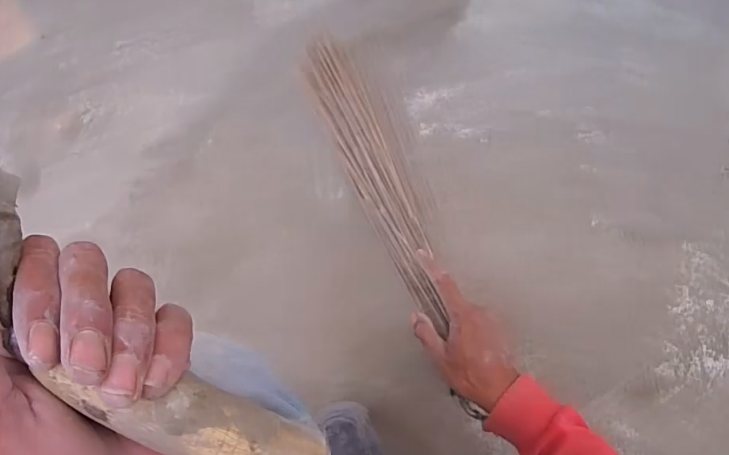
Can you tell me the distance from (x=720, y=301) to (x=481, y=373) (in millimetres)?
387

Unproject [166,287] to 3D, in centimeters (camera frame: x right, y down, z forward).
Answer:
(-30.6, 9.3, 70.7)

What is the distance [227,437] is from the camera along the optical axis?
151mm

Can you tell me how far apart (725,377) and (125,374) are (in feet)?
2.318

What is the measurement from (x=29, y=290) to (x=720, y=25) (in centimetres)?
90.2

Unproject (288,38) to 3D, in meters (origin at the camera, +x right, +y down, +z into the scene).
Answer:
(-0.119, -0.301, 0.726)

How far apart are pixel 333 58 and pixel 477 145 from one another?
8.82 inches

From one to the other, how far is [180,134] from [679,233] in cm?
75.9

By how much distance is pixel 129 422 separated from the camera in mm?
138

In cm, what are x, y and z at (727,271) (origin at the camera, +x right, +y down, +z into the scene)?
(50.6, 6.1, 53.6)

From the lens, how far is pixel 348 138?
1.898 ft

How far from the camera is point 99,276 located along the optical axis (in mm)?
138

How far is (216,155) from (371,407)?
0.429m

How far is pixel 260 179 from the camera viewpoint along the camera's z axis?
686 mm

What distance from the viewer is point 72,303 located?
0.407ft

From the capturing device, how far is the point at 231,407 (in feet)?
0.524

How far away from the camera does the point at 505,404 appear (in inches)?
17.42

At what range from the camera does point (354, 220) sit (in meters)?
0.656
